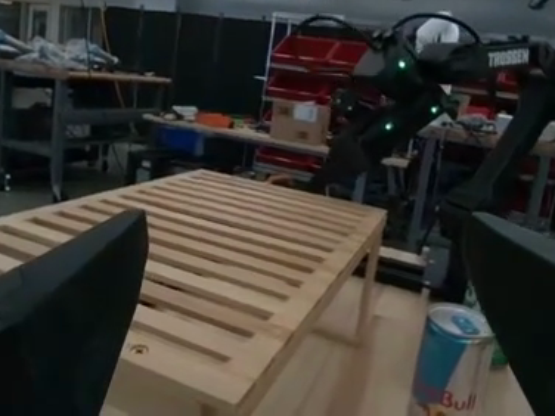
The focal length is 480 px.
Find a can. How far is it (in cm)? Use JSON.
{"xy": [453, 365], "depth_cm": 36.3}
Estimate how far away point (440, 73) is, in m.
0.611
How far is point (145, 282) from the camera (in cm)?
29.5
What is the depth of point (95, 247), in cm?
8.2
